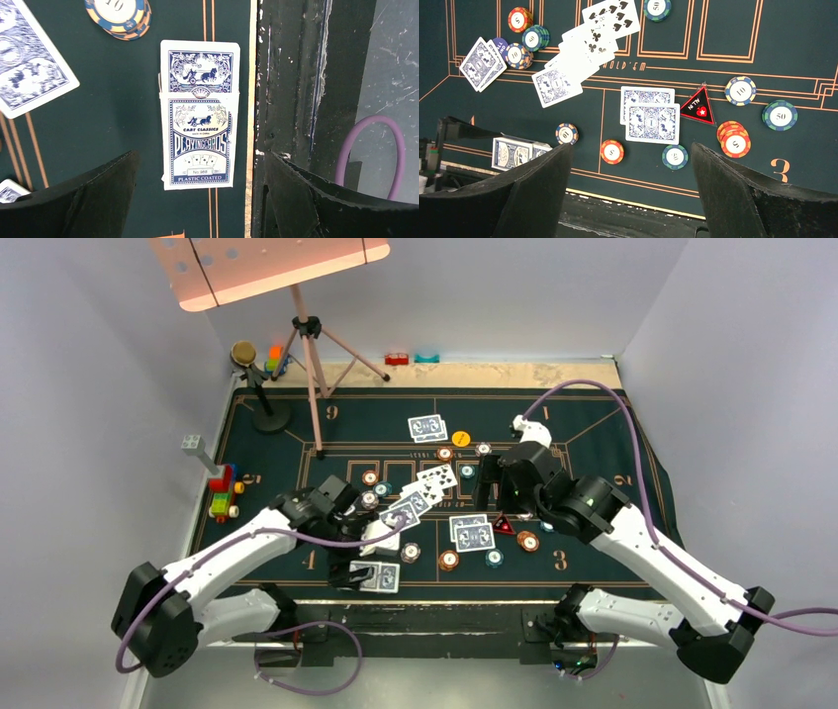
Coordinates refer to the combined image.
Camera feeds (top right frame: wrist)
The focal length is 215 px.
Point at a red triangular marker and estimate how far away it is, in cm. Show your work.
Position in the image: (698, 105)
Edges: (680, 110), (709, 103)
Size in the image = sqrt((709 - 680)**2 + (110 - 103)**2) = 30 px
Actual size ~ 4.5 cm
Distance from the camera = focal length * actual size / size in the image = 215 * 4.5 / 30 = 32.2 cm
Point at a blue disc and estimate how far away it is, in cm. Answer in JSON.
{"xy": [499, 44], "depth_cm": 39.7}
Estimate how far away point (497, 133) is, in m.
0.349
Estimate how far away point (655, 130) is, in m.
0.343
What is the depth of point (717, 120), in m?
0.323
